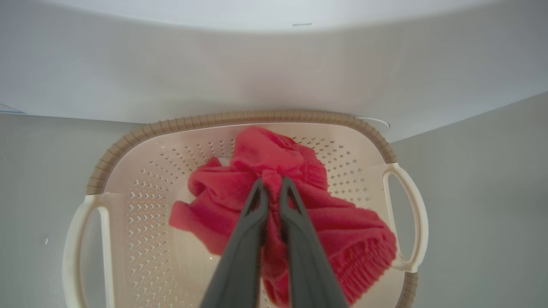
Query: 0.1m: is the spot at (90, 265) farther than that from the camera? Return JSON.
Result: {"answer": true}
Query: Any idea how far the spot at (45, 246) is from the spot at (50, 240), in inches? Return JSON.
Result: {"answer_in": 0.3}
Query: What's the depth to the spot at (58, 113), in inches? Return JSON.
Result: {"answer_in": 6.7}
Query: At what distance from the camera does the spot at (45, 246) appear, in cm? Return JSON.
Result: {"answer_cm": 15.8}
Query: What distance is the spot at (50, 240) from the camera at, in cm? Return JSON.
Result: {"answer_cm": 16.4}
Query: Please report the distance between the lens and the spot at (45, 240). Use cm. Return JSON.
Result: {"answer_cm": 15.9}
